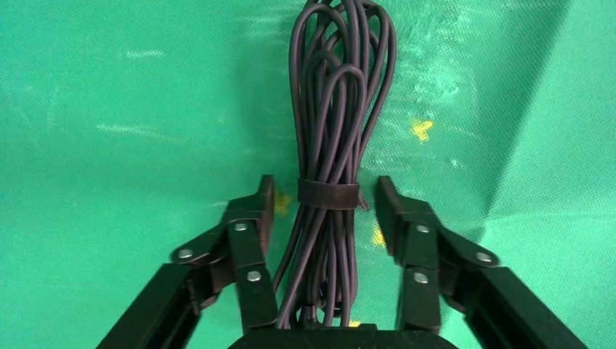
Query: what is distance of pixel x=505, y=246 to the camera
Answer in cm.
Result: 18 cm
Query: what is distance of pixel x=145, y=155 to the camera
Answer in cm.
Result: 17 cm
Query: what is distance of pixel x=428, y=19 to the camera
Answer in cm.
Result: 16 cm
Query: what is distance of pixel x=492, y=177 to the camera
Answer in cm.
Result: 18 cm
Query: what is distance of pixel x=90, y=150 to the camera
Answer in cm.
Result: 17 cm
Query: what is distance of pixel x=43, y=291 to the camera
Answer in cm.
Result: 19 cm
